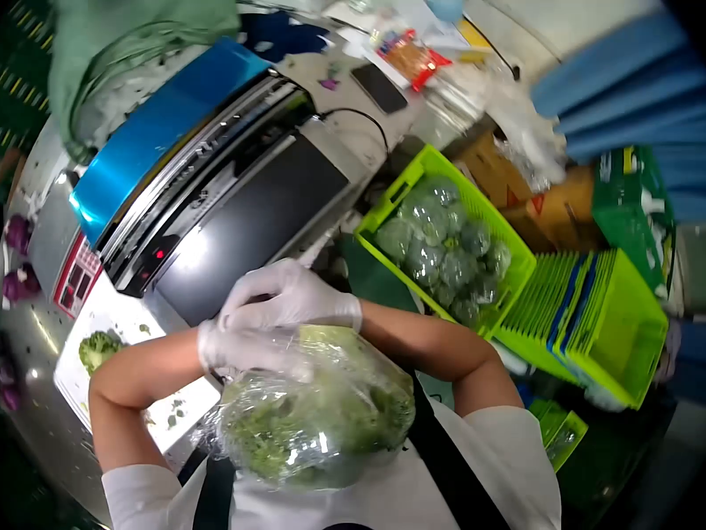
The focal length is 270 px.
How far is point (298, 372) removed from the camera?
181 millimetres

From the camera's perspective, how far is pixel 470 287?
34.07 inches

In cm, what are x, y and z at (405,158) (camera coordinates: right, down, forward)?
(26.4, -52.7, 126.1)

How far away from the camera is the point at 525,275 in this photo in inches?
34.07

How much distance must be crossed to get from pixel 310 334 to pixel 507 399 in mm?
240

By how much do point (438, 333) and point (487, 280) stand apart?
69.7cm

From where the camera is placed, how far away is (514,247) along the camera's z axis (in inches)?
34.71

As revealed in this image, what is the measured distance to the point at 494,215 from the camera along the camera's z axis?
35.24 inches

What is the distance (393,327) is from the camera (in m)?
0.27

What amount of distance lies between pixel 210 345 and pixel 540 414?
5.078 ft

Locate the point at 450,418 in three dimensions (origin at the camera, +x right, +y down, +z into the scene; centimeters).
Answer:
(9.3, 14.3, 21.3)

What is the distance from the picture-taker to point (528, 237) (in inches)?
44.16

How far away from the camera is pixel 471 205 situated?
0.89 m

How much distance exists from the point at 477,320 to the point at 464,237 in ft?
0.98

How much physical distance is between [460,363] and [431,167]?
714 millimetres

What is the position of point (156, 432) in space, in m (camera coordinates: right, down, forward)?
(-0.499, 0.434, 0.457)

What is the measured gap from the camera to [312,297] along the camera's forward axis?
0.24 m
